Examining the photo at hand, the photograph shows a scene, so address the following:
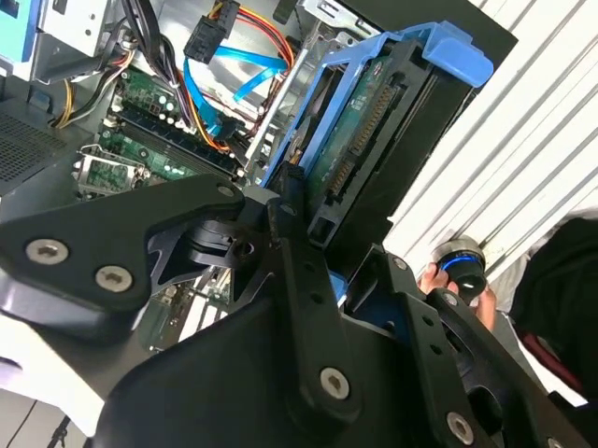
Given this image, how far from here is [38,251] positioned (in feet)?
0.21

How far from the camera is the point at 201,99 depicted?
0.726 ft

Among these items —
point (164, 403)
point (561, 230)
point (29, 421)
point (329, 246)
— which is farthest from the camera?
point (29, 421)

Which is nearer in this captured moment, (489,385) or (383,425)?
(383,425)

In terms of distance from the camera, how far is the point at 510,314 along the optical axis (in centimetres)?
82.6

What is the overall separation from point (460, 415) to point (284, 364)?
0.03m

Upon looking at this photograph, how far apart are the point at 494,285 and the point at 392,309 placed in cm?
78.0

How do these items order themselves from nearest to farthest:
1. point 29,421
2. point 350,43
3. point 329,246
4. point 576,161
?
point 329,246 → point 350,43 → point 576,161 → point 29,421

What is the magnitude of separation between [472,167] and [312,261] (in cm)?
40.4

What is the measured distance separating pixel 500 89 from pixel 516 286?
0.54m

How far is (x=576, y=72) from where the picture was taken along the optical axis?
14.85 inches

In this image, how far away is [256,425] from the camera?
0.06 meters

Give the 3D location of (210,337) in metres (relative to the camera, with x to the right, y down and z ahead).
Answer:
(-0.016, 0.022, 0.070)

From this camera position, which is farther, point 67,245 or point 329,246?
point 329,246

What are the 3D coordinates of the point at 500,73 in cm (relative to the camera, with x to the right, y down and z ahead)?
(21.1, -15.5, 38.1)

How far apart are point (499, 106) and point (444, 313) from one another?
36.7 cm

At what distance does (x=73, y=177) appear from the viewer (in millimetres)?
419

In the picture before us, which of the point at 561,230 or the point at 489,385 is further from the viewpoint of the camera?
the point at 561,230

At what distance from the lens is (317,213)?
0.12 m

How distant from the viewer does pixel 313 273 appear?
0.296ft

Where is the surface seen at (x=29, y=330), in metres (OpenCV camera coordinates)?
(-0.045, 0.018, 0.061)

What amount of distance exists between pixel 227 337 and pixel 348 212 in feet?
0.20

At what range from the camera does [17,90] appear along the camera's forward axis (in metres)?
0.39
